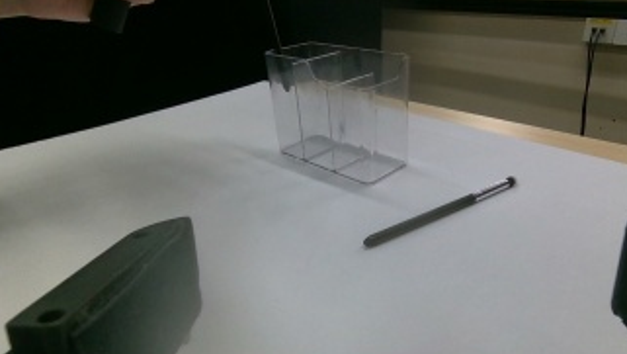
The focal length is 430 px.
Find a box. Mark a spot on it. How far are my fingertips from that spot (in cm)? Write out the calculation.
Where the fingertips would meet: pixel (400, 227), depth ≈ 11.2 cm
Box: pixel (338, 110), depth ≈ 35.1 cm
Ahead = object depth - fingertip depth = 35.1 - 11.2 = 23.9 cm
Right of the fingertips ≈ -3.2 cm
Down from the fingertips ≈ -8.3 cm
Distance = √(ahead² + right² + down²) = √(23.9² + (-3.2)² + (-8.3)²) = 25.5 cm
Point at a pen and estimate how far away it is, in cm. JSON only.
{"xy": [438, 212], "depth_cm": 31.8}
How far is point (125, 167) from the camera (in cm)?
42.4
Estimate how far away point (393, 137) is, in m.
0.37
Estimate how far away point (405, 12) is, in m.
1.62
